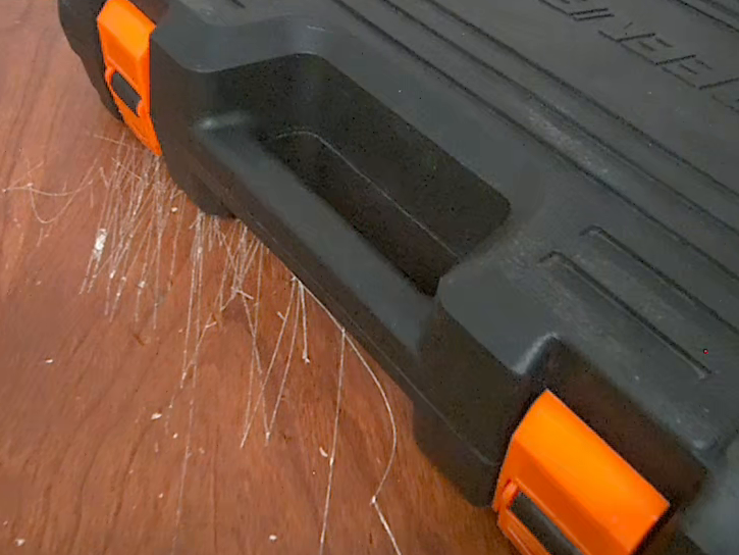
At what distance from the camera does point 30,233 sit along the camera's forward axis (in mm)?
287

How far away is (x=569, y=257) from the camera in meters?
0.177

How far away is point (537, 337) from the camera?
162 mm

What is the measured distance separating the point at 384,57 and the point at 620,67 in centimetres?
9.0

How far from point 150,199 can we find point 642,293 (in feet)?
0.699

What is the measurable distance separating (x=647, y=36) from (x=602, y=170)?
0.100 m

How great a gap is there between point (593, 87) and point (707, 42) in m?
0.073

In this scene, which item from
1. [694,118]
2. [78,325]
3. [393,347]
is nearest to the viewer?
[393,347]

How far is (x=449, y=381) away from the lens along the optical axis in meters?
0.181

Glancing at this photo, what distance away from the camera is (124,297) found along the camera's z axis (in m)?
0.267

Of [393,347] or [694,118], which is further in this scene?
[694,118]

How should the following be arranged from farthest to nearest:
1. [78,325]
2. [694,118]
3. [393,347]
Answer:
[78,325], [694,118], [393,347]

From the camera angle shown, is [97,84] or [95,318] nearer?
[95,318]

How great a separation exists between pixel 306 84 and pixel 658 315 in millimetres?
152

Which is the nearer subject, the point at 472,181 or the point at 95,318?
the point at 472,181

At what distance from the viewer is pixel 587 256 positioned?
177 mm

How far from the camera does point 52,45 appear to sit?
37.8 cm

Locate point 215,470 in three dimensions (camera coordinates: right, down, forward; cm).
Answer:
(-4.6, 5.6, 22.3)

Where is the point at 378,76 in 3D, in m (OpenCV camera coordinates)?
(0.004, -0.066, 0.239)

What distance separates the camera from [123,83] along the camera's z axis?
28.8 cm

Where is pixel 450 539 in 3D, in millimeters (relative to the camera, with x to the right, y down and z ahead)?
(26, 74, 210)

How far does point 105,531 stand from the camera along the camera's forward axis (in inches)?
8.26

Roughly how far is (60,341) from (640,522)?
7.81 inches
